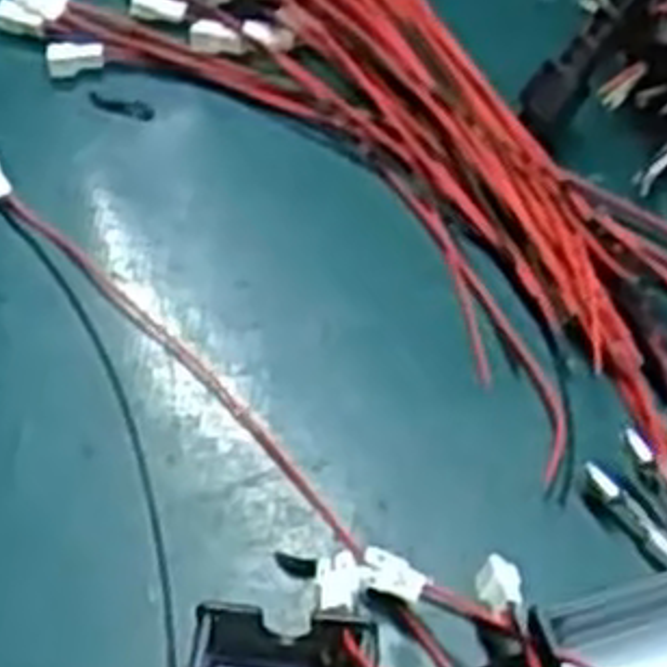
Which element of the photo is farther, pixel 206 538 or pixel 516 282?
pixel 516 282

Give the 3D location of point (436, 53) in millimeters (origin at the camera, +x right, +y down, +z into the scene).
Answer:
(23, -62, 356)

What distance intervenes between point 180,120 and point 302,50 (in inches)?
1.32

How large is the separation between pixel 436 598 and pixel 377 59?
5.59 inches

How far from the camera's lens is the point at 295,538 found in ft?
0.926

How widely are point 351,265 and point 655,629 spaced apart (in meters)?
0.103

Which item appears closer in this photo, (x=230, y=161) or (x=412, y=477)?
(x=412, y=477)

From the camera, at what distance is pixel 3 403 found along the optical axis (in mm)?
306

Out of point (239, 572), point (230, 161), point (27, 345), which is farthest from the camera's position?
point (230, 161)

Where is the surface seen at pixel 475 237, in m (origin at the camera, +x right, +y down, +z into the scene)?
(0.029, -0.020, 0.331)

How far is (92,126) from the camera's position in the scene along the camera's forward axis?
0.363m

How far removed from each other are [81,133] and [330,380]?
9.4cm

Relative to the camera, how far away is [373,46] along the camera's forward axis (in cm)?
36.3

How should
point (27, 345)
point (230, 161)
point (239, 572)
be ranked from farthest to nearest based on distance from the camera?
point (230, 161) → point (27, 345) → point (239, 572)

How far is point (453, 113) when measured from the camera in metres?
0.346

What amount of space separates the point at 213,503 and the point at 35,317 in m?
0.061

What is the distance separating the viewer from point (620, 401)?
29.7 centimetres

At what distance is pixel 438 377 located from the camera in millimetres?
309

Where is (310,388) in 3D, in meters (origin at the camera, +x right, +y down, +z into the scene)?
(-0.004, 0.011, 0.308)

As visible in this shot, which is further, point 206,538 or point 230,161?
point 230,161

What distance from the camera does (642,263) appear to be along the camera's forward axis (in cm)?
32.3

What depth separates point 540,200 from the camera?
0.327 m

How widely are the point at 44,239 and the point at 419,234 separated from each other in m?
0.079
